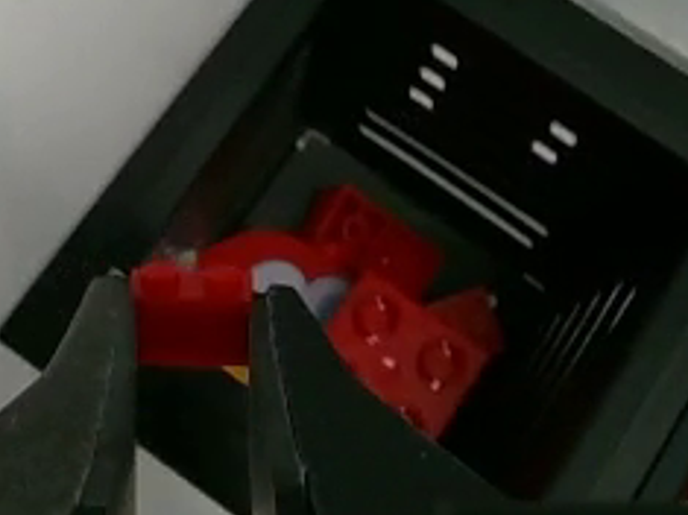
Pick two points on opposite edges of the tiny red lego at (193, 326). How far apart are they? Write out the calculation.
Real span ≈ 1.2 cm
Opposite edges: (193, 270), (193, 367)
Span in the image = 367 − 270 = 97 px
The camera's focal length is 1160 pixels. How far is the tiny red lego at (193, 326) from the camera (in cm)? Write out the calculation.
Distance from the camera = focal length × real span ÷ span in the image = 1160 × 1.2 ÷ 97 = 14.4 cm
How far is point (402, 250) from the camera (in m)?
0.28
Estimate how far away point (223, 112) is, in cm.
19.8
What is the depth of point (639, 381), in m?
0.19
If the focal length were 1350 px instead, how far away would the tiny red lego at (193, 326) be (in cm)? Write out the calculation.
Distance from the camera = focal length × real span ÷ span in the image = 1350 × 1.2 ÷ 97 = 16.7 cm
